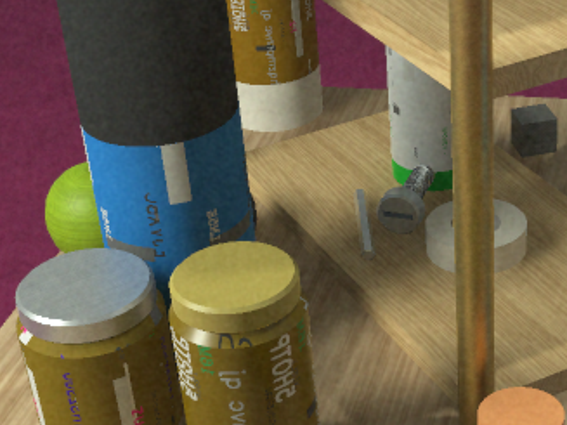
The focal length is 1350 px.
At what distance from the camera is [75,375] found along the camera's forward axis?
704 mm

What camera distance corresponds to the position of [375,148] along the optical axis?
0.999 m

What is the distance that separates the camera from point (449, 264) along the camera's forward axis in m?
0.845

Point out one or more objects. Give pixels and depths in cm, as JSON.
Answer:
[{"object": "jar", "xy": [97, 356], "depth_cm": 69.8}]

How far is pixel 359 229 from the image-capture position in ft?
2.918

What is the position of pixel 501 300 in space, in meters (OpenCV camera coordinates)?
(0.133, 0.054, 0.815)

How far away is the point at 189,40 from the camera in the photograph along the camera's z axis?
0.703 meters

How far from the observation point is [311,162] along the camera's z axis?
0.989m

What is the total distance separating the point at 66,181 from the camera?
0.894m

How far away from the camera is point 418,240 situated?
0.883m
